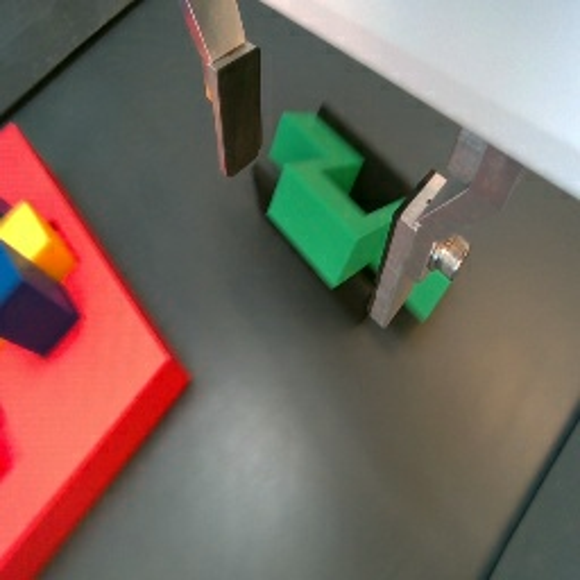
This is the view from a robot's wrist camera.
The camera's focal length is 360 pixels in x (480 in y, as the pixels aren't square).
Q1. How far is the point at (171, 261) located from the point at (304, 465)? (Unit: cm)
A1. 17.6 centimetres

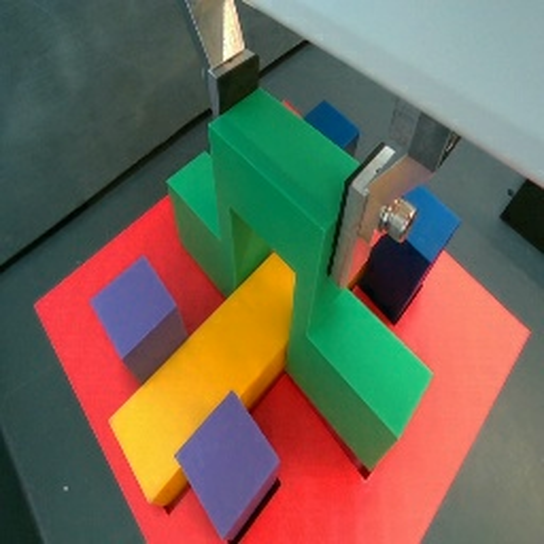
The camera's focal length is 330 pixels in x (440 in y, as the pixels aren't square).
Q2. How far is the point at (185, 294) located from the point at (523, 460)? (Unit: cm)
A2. 25.0 centimetres

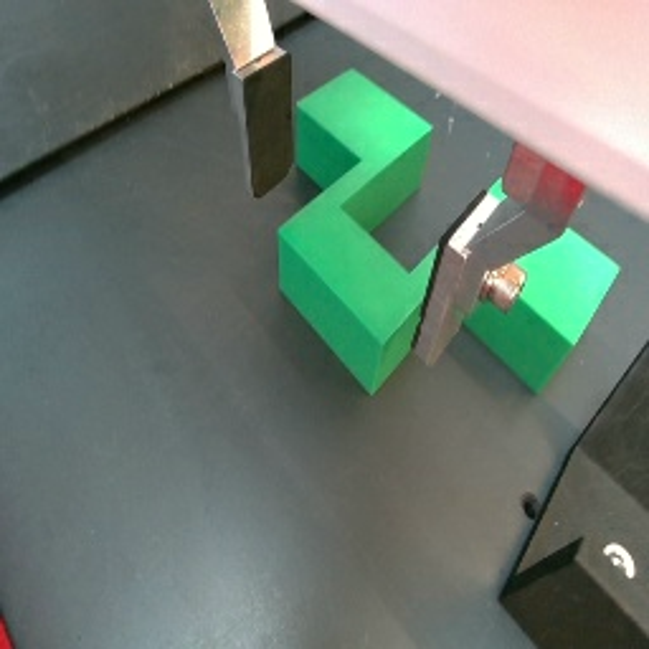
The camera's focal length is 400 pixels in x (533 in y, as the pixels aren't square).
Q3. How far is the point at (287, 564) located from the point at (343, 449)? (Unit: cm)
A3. 3.9 centimetres

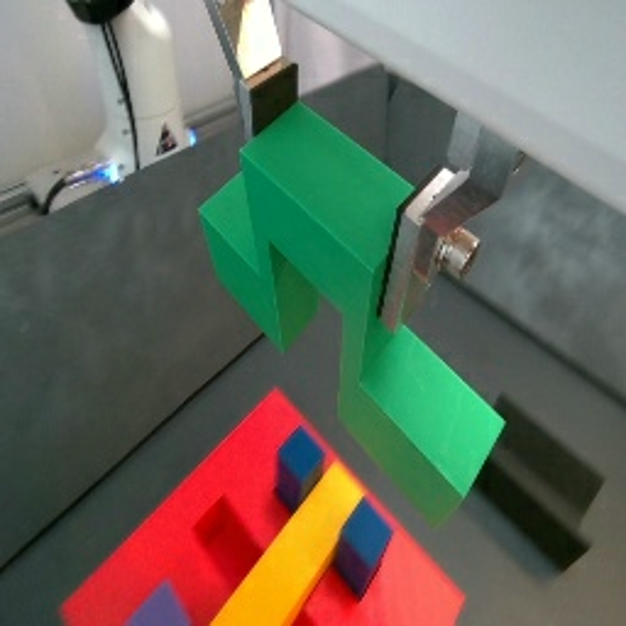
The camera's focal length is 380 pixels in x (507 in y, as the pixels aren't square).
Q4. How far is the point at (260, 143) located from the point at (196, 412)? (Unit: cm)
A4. 36.2 centimetres

